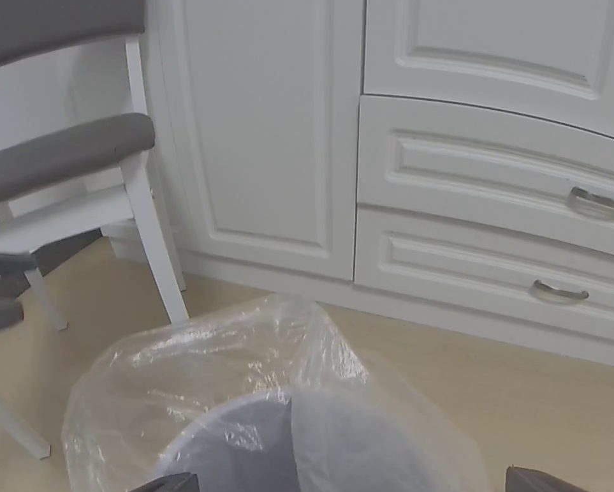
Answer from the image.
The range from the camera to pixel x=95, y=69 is 67 cm.
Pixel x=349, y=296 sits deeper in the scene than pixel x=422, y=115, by 24 cm.
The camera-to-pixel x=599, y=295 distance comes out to 46 cm.
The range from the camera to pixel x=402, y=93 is 48 cm.
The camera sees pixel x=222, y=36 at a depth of 54 cm.
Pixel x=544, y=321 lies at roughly 53 cm from the camera.
